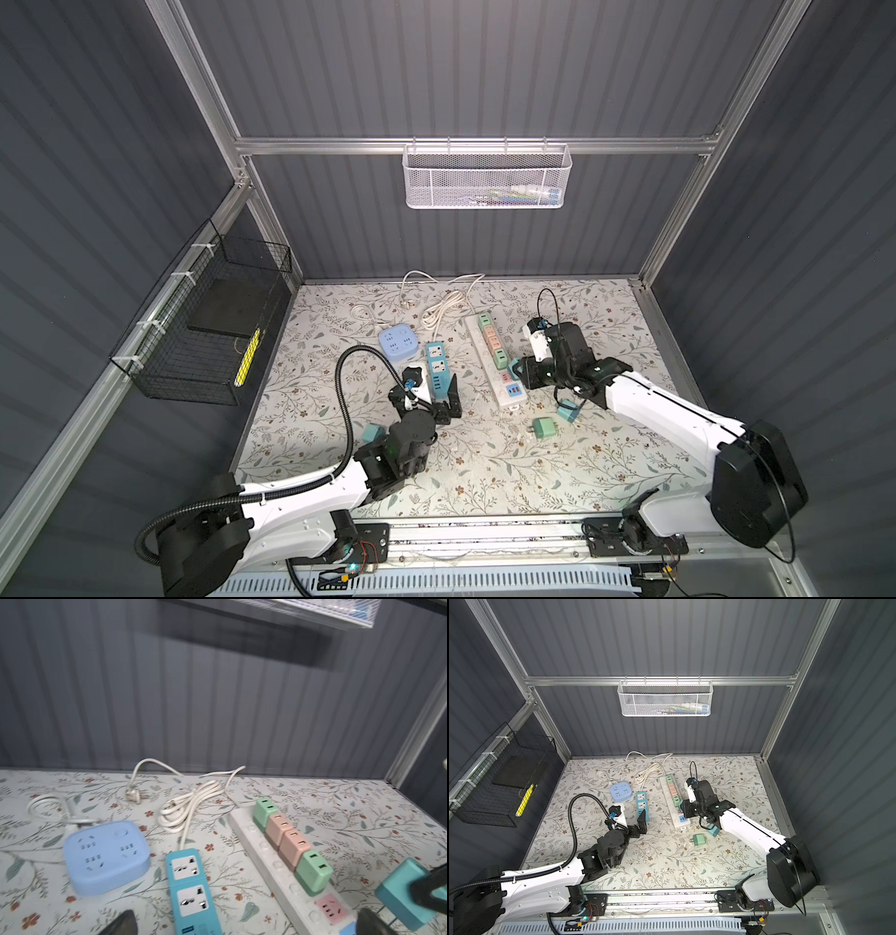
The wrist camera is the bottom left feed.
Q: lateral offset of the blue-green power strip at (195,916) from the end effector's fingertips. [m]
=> 0.058 m left
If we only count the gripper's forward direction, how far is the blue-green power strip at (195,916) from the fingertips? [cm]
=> 11.5 cm
